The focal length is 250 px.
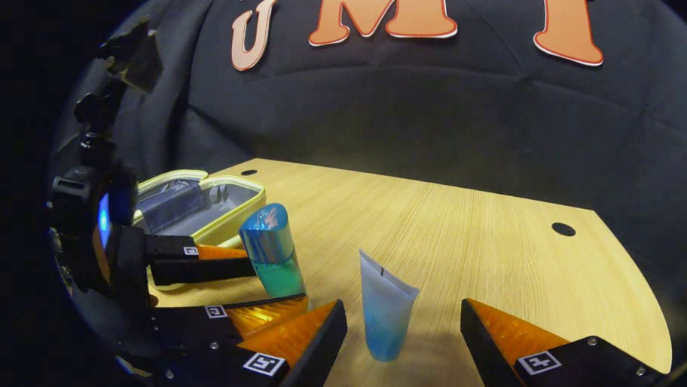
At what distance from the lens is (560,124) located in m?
0.313

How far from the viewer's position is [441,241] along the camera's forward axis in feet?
1.117

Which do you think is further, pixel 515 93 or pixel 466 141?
pixel 466 141

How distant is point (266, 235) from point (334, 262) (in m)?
0.177

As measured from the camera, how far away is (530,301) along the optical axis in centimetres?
19.5

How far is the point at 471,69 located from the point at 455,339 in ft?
1.629

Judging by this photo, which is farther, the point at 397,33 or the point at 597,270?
the point at 397,33

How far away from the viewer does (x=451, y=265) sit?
286 millimetres

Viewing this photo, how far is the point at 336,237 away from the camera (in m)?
0.378

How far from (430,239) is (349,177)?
31.5 cm

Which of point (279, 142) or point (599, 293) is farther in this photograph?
point (279, 142)

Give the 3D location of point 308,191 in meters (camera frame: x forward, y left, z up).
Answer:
(0.552, 0.081, 0.006)

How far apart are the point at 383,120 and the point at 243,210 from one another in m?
0.372

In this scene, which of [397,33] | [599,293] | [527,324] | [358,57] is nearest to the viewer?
[527,324]

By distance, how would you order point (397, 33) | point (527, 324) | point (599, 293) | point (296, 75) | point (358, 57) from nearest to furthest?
1. point (527, 324)
2. point (599, 293)
3. point (397, 33)
4. point (358, 57)
5. point (296, 75)

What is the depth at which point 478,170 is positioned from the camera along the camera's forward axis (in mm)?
473

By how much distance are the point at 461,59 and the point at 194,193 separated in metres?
0.612

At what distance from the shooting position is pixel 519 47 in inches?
11.21

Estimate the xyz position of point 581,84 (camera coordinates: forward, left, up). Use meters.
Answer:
(0.241, -0.424, 0.253)

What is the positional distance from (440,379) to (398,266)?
17.8cm

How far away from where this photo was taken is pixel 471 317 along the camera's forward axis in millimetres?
111

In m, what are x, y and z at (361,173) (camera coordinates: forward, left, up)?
(0.631, -0.047, 0.058)

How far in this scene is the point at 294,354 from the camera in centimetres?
8.5
